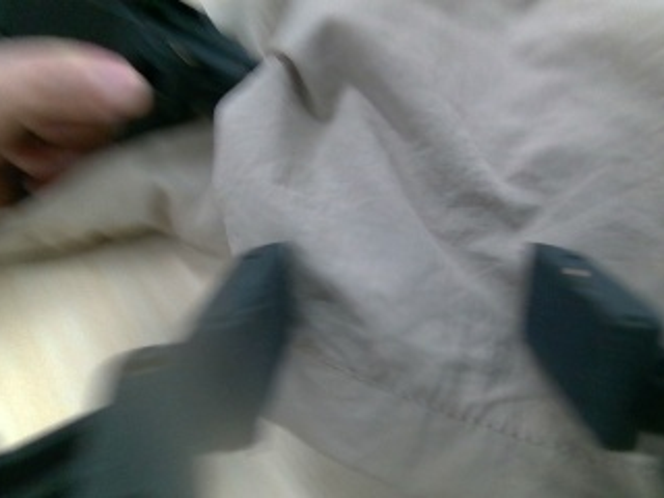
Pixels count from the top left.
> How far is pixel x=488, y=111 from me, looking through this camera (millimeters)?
Approximately 163 mm.
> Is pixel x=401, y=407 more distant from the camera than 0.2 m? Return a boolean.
False
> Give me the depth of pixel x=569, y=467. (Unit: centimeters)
9.0 cm or so.
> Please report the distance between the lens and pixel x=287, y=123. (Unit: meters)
It's about 0.163 m away.
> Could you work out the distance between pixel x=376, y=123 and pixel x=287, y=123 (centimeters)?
~3.3 cm
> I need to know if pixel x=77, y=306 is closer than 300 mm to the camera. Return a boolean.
True
